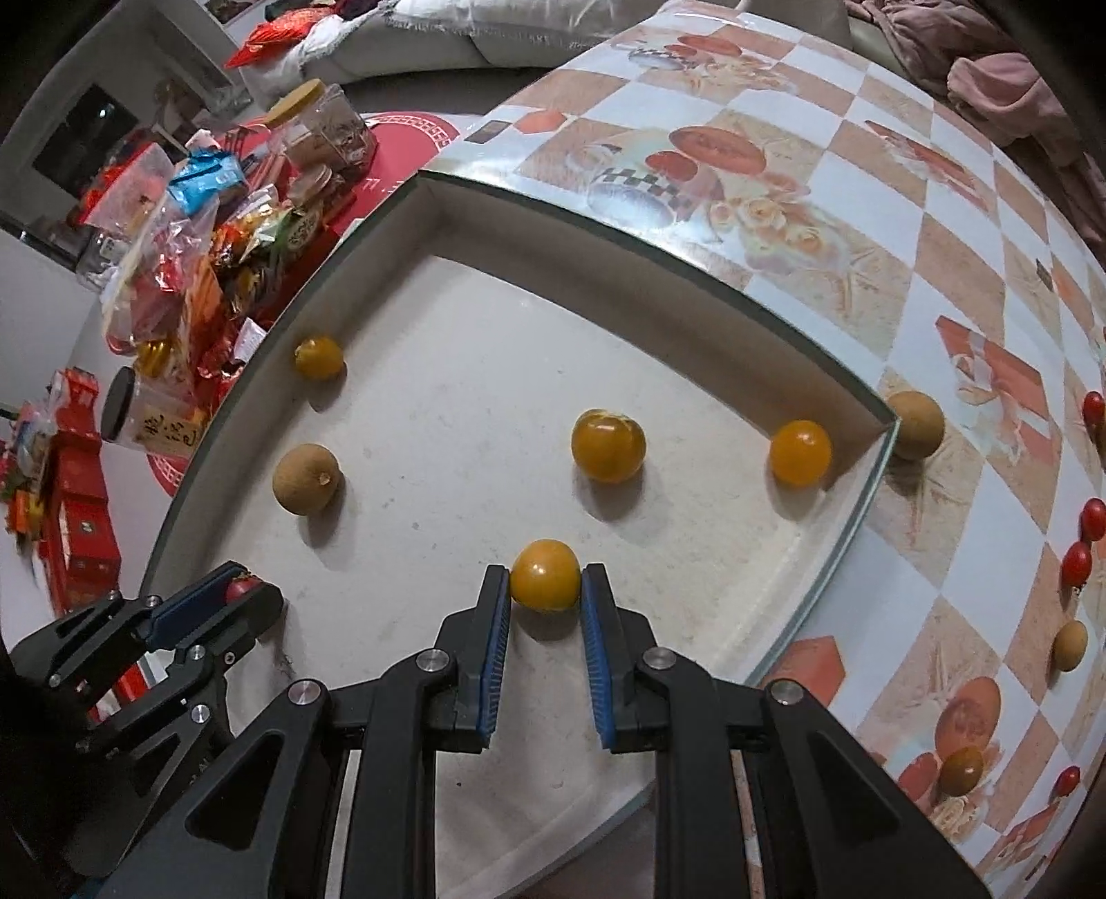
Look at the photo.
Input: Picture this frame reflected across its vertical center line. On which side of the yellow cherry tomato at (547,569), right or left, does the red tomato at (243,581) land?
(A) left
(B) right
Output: (B) right
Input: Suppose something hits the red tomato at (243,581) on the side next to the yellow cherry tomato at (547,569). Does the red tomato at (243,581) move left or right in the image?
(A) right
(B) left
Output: (B) left
